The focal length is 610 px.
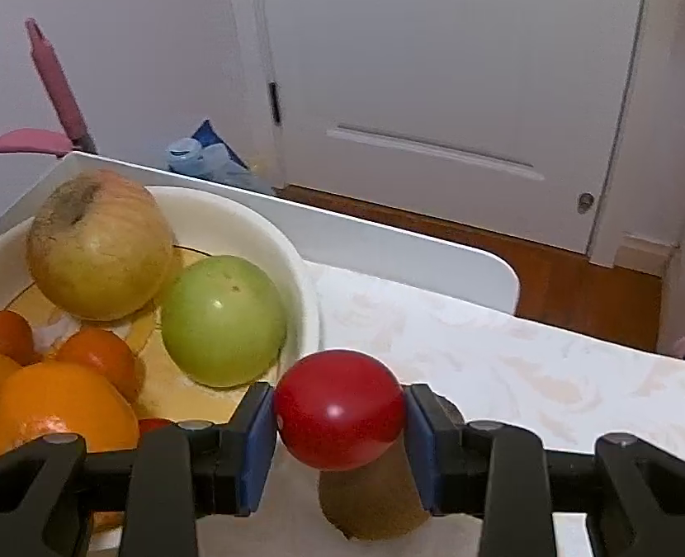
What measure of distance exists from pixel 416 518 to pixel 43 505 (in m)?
0.170

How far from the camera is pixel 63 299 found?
0.871ft

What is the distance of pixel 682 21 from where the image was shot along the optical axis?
888 mm

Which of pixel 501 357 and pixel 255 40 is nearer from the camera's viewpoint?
pixel 501 357

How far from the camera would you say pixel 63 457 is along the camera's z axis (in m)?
0.084

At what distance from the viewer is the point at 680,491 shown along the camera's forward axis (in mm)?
77

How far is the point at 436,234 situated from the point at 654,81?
0.634 m

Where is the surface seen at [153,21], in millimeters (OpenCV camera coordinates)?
(-350, -475, 1032)

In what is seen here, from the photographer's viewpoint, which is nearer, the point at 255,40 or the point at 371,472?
the point at 371,472

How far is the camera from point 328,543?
0.740 feet

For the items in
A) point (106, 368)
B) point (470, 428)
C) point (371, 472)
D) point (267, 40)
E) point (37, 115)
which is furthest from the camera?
point (267, 40)

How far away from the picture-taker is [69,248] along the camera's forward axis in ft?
0.845

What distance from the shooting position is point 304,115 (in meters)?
1.410

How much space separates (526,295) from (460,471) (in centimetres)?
128.0

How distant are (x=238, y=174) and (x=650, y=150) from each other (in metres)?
0.800

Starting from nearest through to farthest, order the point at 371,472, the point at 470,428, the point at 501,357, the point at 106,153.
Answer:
1. the point at 470,428
2. the point at 371,472
3. the point at 501,357
4. the point at 106,153

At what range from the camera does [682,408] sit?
25.1cm

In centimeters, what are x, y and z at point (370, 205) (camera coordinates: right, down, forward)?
(7.1, -18.1, 152.7)

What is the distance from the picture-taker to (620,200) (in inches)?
47.73

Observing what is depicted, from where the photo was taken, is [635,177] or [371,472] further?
[635,177]

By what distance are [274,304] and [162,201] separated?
11.3cm

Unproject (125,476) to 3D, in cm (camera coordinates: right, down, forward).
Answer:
(-3.4, 3.1, 8.9)

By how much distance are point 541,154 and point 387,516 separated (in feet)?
3.759
